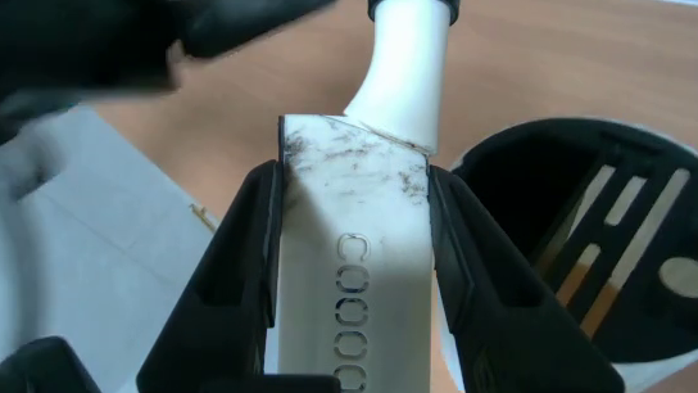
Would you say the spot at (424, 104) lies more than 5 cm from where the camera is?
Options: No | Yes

Yes

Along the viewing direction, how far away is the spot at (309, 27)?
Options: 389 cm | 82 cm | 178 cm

82 cm

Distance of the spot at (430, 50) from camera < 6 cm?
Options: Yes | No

No

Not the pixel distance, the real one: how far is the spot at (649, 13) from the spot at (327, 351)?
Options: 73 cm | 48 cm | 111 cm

73 cm

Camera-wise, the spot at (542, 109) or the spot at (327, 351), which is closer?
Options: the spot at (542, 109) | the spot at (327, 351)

the spot at (327, 351)

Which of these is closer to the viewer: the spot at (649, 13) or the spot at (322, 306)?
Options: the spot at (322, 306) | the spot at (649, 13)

the spot at (322, 306)

